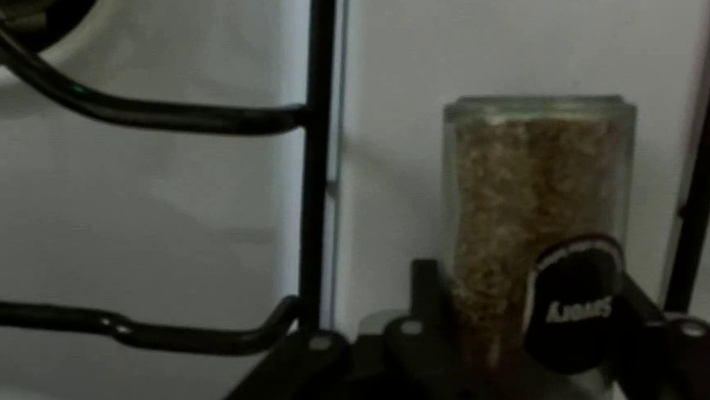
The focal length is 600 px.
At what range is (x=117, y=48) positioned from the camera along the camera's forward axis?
0.198 m

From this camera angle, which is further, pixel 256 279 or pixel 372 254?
pixel 256 279

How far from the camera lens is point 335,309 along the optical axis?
0.186 m

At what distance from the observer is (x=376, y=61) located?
16.9cm

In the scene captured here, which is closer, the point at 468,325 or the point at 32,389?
the point at 468,325

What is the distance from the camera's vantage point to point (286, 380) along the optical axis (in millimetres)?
106

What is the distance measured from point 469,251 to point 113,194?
0.421 ft

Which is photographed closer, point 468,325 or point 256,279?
point 468,325

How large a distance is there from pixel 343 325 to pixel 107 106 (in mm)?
90

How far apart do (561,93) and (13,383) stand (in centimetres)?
20.8

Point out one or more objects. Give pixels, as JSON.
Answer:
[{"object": "cylindrical clear-glass spice bottle", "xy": [501, 197]}]

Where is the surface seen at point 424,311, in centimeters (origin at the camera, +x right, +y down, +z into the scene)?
(1.6, 2.5, 13.3)

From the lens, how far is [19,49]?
144mm

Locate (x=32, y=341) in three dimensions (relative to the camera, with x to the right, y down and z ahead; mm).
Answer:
(-111, 49, 214)

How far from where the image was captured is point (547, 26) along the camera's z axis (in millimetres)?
165

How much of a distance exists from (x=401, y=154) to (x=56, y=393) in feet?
0.492

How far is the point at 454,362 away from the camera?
0.105 metres

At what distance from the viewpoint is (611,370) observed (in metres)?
0.141
